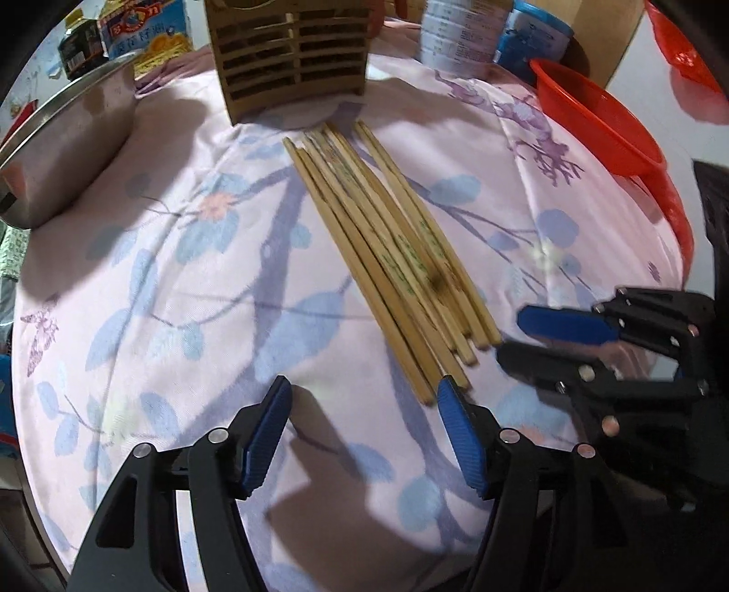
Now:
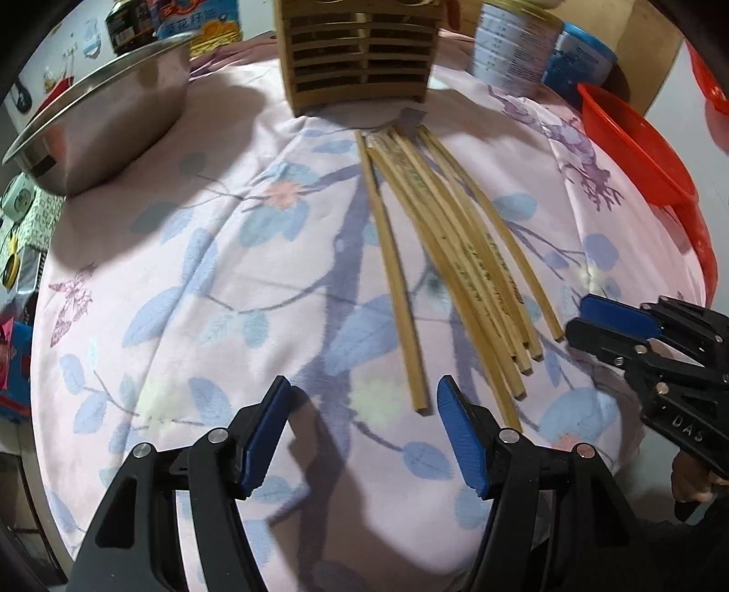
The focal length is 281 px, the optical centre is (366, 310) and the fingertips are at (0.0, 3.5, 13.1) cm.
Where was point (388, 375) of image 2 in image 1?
[317, 378]
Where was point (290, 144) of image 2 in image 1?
[225, 154]
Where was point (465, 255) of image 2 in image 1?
[396, 246]
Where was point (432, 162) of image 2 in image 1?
[366, 154]
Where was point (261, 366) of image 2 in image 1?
[199, 378]
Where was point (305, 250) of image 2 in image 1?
[234, 260]
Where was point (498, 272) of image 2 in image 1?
[432, 261]
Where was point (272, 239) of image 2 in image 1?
[205, 253]
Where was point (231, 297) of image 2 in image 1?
[171, 314]
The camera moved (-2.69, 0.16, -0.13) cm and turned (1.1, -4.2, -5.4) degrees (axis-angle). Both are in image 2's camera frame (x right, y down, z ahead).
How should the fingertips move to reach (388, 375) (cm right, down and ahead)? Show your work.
Same point in image 1: (317, 378)
Lens distortion: small
With the camera's turn undone = (317, 378) rotated by (-1.1, 4.2, 5.4) degrees = (331, 379)
Shift in x = 331 - 388 = -57 px
Pixels from centre = 331 - 366 = -35 px
Depth = (focal length × move right - pixels from centre × move ahead) / shift = (281 × (-2.69) - (-35) × (-0.13)) / (-57) = (-755.89 - 4.55) / (-57) = -760.44 / (-57) = 13.3 cm
Right of the camera = (x - centre x) × depth / focal length = (388 - 366) × 13.3 / 281 = 1.0 cm
Down from the camera = (y - centre y) × depth / focal length = (375 - 310) × 13.3 / 281 = 3.1 cm
From the fingertips = (right, down, depth) - fingertips = (1.0, 3.1, 13.3) - (0.0, 3.5, 13.1) = (1.0, -0.4, 0.2) cm
Between the fingers? yes
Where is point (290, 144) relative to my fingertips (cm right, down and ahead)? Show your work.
Same point in image 1: (225, 154)
Lens distortion: too large to triangulate
Depth ≈ 19.1 cm
Right of the camera ≈ -6.0 cm
Down from the camera ≈ -13.3 cm
From the fingertips = (right, down, depth) - fingertips = (-6.0, -13.3, 19.1) - (0.0, 3.5, 13.1) = (-6.0, -16.8, 6.0) cm
Between the fingers? no
